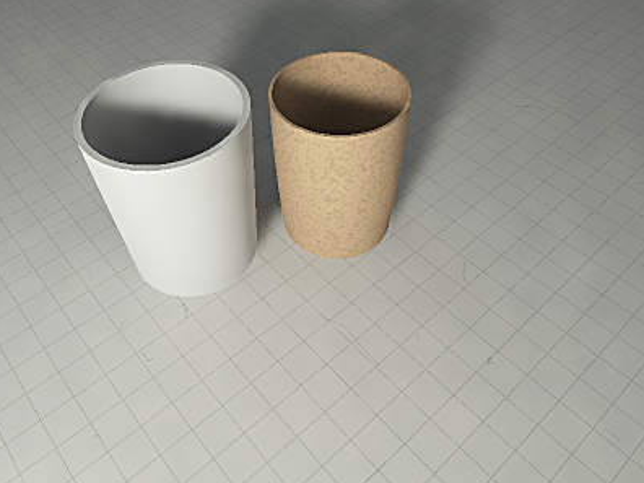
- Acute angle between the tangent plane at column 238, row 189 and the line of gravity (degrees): 3
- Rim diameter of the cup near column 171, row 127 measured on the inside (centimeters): 7
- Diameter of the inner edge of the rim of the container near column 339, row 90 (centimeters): 6
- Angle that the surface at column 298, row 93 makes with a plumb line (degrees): 1
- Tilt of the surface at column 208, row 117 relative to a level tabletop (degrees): 87
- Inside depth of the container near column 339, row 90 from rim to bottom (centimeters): 8
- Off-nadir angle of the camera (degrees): 39
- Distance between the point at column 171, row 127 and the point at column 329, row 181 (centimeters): 9
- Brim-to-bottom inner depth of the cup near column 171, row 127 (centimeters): 9
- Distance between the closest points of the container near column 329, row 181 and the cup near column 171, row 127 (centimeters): 1
